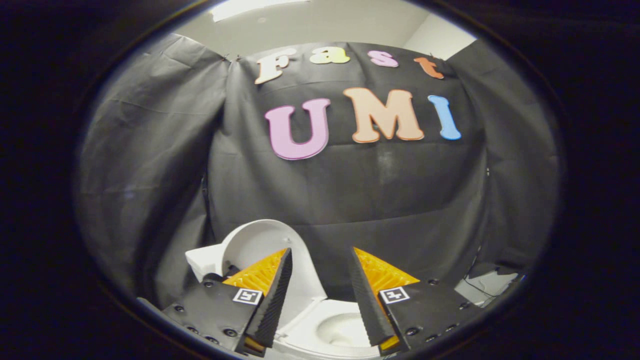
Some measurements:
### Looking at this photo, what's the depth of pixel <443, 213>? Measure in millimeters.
617

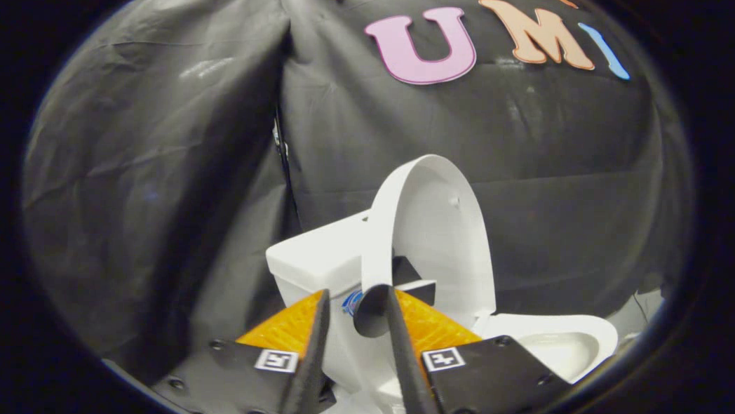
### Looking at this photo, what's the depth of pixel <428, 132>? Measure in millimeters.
568

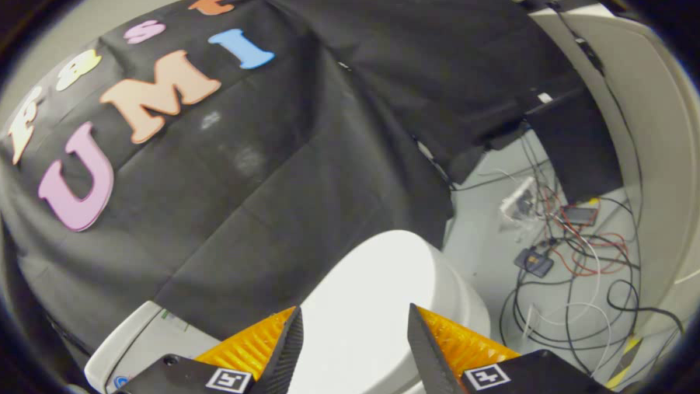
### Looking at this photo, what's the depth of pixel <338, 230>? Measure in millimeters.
853

